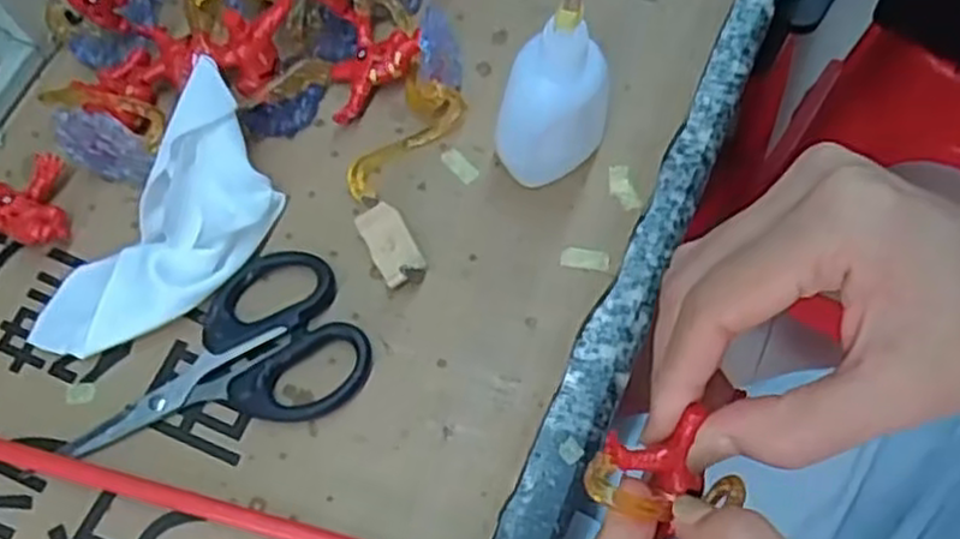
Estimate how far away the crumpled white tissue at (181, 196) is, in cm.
31.9
